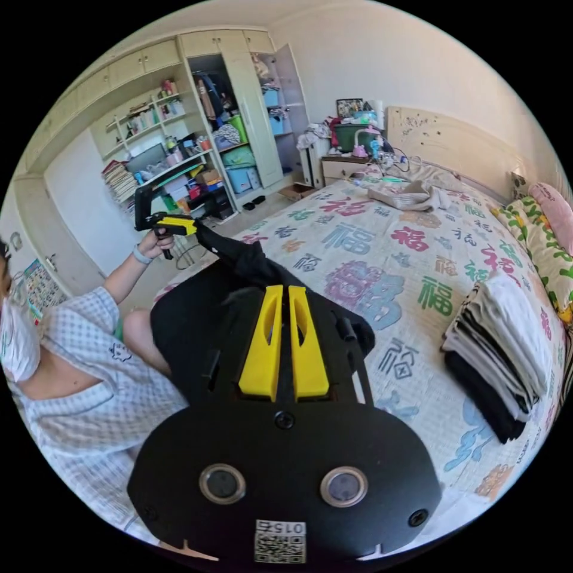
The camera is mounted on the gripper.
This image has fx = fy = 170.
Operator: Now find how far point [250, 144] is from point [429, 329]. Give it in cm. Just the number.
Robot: 236.6
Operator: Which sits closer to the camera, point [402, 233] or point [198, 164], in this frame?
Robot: point [402, 233]
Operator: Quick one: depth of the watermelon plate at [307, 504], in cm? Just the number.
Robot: not visible
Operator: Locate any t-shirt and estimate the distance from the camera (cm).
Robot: [197, 323], 38.6 cm
